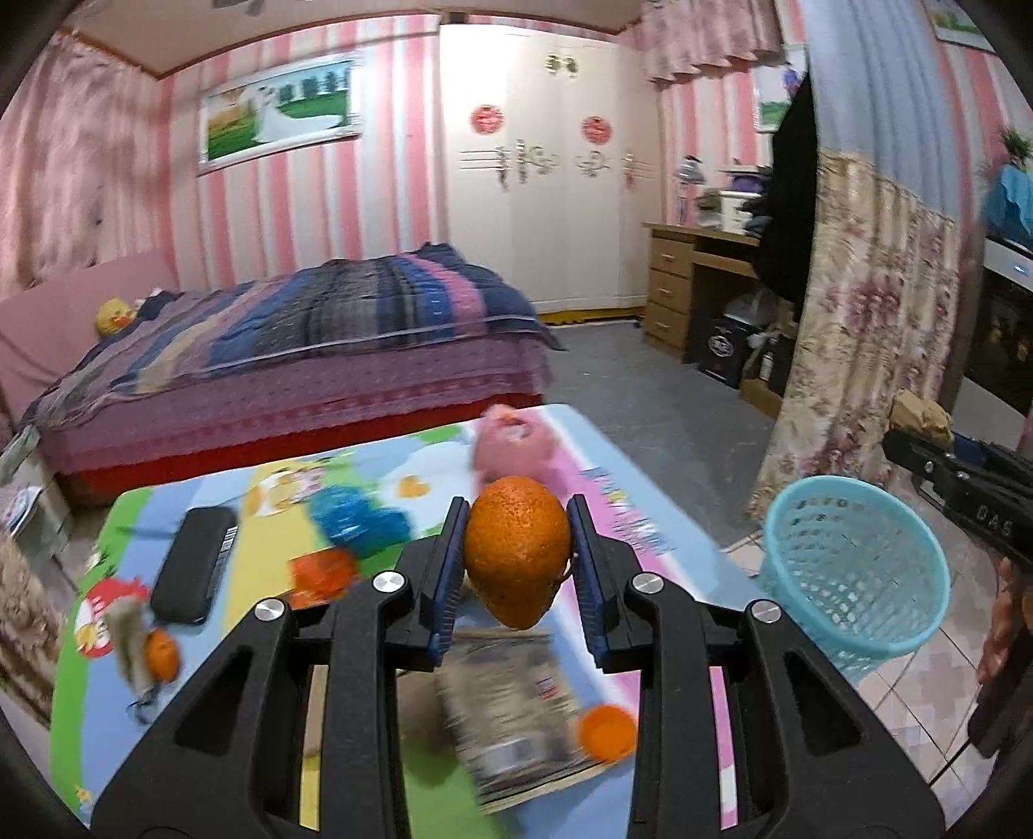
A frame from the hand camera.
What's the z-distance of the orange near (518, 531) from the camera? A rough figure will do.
4 inches
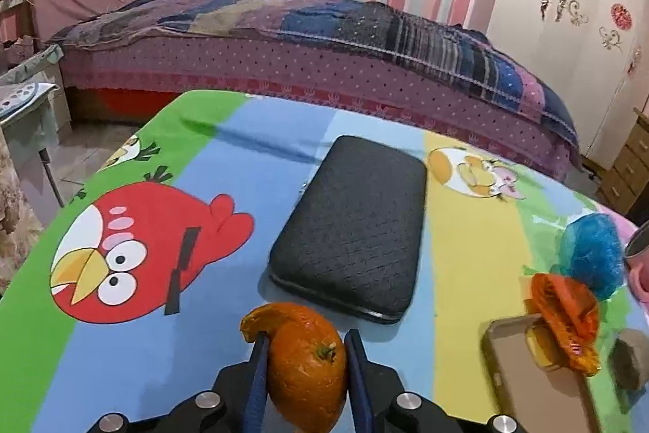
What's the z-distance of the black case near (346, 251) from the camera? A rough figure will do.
7 inches
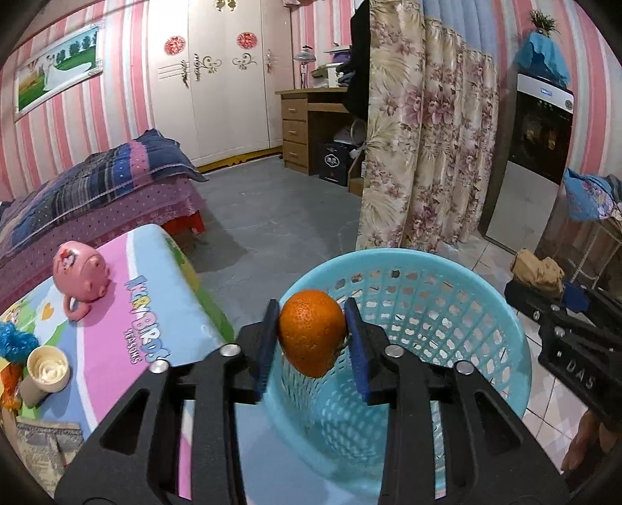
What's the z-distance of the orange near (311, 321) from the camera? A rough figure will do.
4 inches
